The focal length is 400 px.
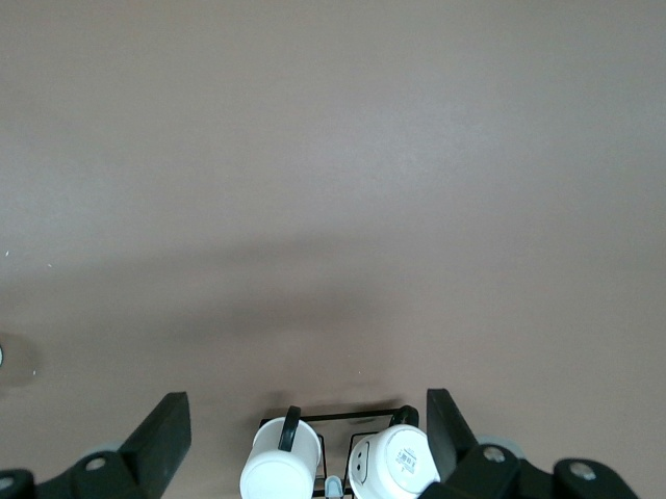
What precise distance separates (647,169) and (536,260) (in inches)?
7.65

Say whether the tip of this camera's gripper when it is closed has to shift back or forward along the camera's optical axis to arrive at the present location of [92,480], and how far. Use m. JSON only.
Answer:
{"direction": "back", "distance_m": 0.067}

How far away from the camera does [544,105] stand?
545mm

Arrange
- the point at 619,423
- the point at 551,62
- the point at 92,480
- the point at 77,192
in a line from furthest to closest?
the point at 619,423 → the point at 77,192 → the point at 551,62 → the point at 92,480

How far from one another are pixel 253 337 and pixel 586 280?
495 mm

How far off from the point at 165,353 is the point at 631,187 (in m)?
0.716

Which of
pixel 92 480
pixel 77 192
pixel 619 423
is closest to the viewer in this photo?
pixel 92 480

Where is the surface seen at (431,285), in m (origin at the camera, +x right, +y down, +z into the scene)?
(0.139, 0.050, 0.585)

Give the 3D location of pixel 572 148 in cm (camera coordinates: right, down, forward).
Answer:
(32.8, -14.3, 55.3)

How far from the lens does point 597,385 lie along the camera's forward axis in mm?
604

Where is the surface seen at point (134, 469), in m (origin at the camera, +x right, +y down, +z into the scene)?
(-0.057, 0.062, 0.112)

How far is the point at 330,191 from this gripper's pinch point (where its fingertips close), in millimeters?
428

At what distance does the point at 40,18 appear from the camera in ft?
1.760

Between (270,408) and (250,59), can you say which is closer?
(250,59)

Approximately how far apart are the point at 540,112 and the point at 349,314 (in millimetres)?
387

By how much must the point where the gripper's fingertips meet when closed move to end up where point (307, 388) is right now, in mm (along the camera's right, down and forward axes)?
(-32, 149, 448)

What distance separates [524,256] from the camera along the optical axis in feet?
1.892

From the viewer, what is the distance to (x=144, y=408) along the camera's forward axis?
2.032 feet

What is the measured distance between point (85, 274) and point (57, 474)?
1.093 ft

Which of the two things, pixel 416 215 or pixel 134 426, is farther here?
pixel 134 426

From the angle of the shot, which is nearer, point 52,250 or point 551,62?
point 551,62

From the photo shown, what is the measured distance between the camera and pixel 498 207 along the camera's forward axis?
0.567 metres

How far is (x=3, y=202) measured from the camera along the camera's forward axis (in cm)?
57.4

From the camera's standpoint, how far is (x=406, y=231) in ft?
1.883

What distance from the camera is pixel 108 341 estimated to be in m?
0.605

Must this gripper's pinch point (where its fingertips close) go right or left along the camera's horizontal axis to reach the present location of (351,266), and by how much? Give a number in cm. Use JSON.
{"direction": "right", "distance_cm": 3.3}

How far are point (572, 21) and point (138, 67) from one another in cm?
58.5
